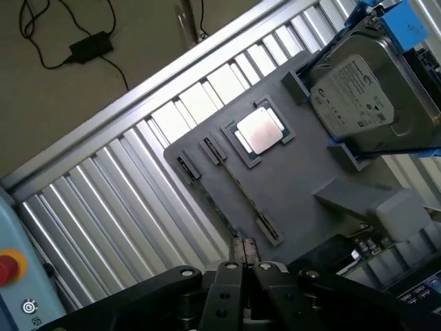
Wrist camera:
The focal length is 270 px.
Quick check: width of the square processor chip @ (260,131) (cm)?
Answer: Around 4.9 cm, I'd say.
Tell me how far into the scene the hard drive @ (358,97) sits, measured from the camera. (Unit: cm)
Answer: Close to 22.1 cm.
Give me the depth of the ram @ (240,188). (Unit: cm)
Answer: The camera is 31.7 cm from the ram @ (240,188).
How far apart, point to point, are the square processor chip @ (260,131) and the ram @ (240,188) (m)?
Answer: I'd say 0.070 m.
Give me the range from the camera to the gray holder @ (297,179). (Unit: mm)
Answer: About 316 mm from the camera.
